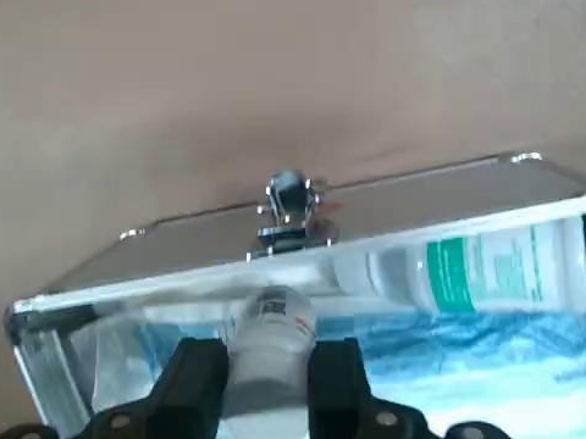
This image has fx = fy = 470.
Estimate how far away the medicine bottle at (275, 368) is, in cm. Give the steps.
True size ≈ 2.1 cm
Opposite edges: (230, 364), (306, 372)
Apparent size = √((306 − 230)² + (372 − 364)²) = 76 px
Distance = focal length × true size ÷ apparent size = 470 × 2.1 ÷ 76 = 13.0 cm
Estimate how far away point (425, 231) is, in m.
0.158
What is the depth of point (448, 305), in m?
0.190
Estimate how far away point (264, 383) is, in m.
0.124
